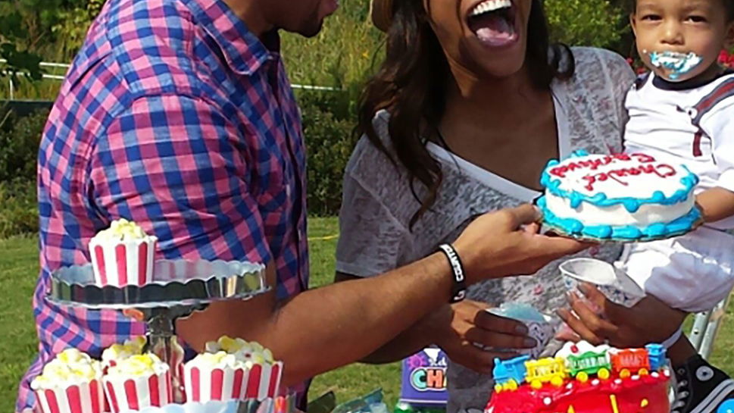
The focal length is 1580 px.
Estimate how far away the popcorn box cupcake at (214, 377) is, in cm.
234.2
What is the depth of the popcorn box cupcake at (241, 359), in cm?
239.1
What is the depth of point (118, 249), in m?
2.328
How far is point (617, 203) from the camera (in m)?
2.895
